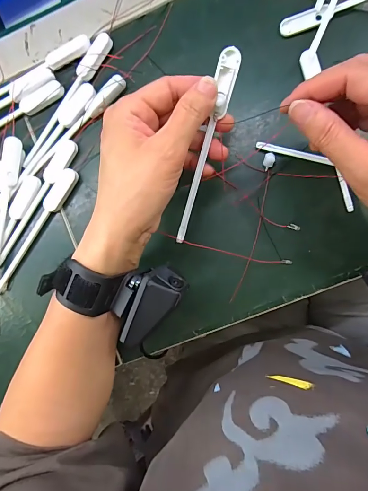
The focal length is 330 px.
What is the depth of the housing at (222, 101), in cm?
25.3
